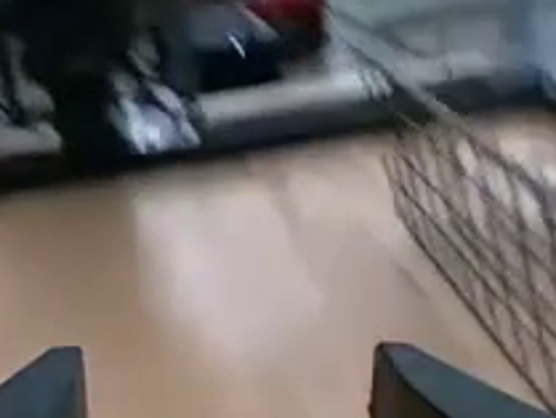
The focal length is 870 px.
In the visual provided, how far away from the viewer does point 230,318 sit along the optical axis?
46.4 cm

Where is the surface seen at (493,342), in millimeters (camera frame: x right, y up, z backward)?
(99, -63, -425)

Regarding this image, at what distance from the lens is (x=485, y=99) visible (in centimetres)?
74.7

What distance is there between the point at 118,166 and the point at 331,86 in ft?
0.682

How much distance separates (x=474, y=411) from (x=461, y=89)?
0.687m

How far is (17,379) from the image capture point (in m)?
0.088

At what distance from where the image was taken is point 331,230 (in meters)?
0.569

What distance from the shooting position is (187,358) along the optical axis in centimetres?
42.8

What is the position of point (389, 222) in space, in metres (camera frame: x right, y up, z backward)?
(0.068, -0.009, -0.570)

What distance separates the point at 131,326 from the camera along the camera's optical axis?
0.466 meters

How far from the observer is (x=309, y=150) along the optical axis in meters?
0.732

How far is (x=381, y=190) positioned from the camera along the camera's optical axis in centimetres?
62.9

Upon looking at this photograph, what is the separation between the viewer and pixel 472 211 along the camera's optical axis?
1.893 ft

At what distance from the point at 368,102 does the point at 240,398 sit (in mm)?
406

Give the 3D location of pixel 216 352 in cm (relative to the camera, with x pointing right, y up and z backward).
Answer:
(-3.2, -7.2, -43.1)
